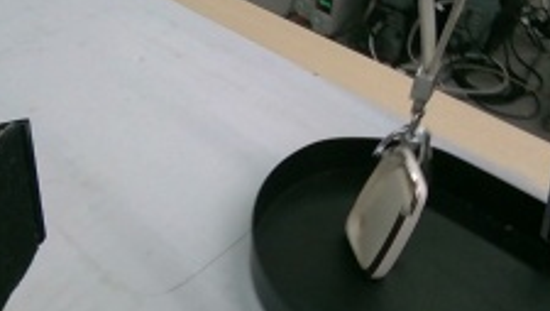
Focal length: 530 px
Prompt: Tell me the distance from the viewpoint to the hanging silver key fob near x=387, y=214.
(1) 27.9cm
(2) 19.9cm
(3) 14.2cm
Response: 1

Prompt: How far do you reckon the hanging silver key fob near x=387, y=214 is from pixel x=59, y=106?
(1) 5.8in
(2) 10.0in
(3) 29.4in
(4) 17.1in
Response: 2

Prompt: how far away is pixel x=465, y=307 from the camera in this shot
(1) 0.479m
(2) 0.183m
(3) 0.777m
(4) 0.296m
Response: 4

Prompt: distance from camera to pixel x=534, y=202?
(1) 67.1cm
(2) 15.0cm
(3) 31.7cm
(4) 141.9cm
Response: 3

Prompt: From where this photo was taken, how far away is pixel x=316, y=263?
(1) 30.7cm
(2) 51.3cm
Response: 1

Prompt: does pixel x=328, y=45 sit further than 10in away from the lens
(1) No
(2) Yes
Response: 2

